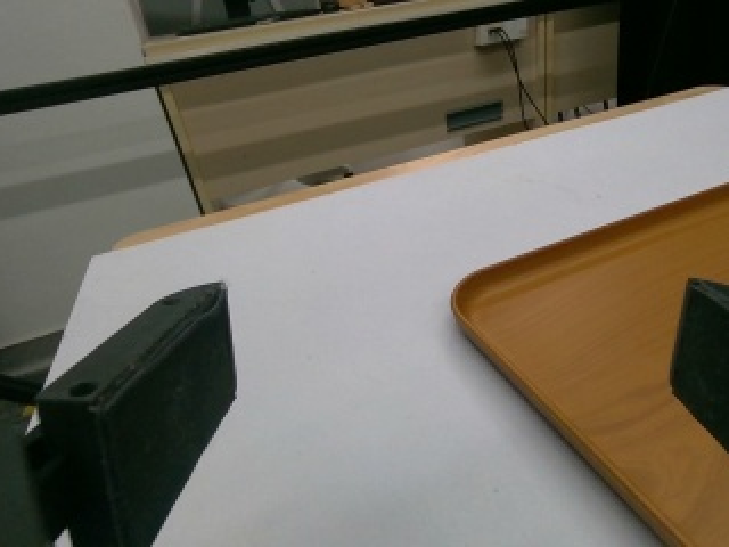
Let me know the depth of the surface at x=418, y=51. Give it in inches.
55.1
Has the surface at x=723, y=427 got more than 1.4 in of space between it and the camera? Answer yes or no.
yes
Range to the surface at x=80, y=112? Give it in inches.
47.0
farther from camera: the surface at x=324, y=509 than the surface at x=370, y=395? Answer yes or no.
no
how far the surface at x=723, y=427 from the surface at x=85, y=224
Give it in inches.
56.6
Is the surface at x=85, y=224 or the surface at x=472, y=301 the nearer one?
surface at x=472, y=301
